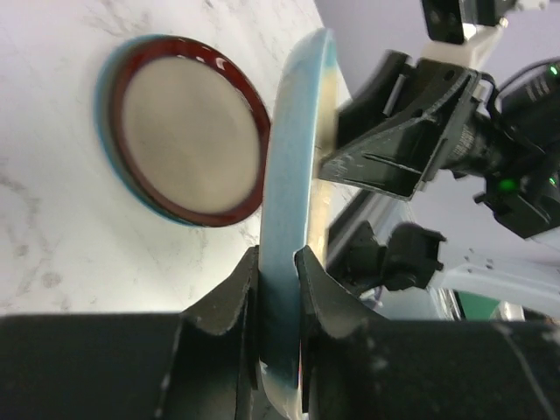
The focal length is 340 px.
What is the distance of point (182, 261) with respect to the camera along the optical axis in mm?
353

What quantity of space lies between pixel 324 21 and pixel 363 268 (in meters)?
0.497

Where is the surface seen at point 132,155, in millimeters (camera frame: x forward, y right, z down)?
(306, -137, -50)

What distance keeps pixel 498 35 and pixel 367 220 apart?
16.81 inches

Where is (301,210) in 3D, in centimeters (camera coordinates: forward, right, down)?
(10.6, 0.5, 0.0)

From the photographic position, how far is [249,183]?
1.343ft

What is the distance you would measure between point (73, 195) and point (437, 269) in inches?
17.01

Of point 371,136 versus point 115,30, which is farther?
point 115,30

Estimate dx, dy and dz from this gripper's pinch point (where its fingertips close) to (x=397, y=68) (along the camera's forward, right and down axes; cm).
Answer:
(12.2, 9.1, -13.2)

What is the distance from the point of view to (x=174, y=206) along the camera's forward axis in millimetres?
326

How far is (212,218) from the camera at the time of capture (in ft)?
1.157

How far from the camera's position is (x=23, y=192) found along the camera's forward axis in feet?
0.851

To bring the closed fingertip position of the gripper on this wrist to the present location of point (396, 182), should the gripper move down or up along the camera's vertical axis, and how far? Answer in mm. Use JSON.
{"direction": "up", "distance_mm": 41}

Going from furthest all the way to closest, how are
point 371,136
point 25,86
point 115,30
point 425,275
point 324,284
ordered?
point 425,275 > point 115,30 > point 25,86 > point 371,136 > point 324,284

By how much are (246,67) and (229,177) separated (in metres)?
0.175

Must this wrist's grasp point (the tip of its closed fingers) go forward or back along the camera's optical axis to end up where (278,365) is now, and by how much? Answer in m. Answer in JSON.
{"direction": "back", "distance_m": 0.045}

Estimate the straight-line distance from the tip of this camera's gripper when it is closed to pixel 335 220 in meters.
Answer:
0.439

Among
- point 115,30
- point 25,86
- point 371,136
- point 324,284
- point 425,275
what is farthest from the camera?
point 425,275

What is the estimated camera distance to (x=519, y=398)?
3.0 cm

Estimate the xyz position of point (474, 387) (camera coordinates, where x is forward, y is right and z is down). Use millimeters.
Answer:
(30, 17, 16)

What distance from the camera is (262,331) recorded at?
0.107 metres

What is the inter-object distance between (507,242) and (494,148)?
566 mm

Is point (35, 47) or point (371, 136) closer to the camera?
point (371, 136)

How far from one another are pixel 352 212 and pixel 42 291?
0.480m

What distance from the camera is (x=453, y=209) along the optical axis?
2.515ft

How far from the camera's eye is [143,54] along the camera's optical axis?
0.322 metres

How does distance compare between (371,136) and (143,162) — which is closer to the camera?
(371,136)
